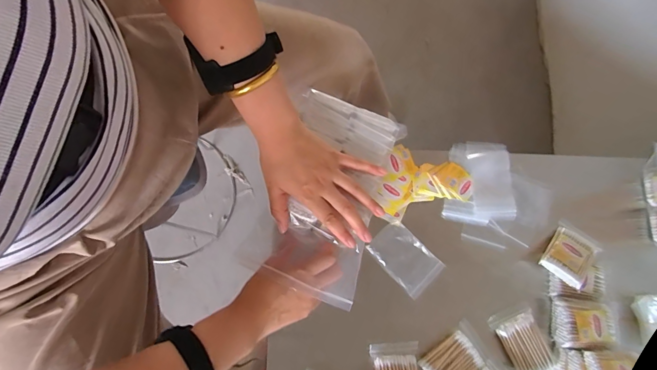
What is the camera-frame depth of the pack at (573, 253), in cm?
50.1
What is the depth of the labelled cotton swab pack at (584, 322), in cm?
47.6
